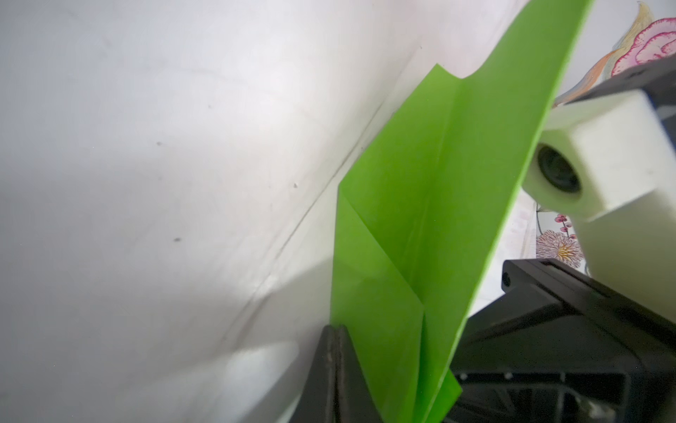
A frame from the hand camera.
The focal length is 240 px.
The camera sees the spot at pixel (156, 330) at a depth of 59 millimeters.
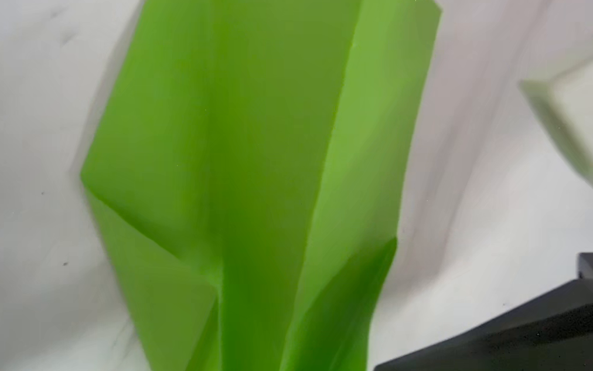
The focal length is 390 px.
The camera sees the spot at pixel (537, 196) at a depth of 266 millimeters.
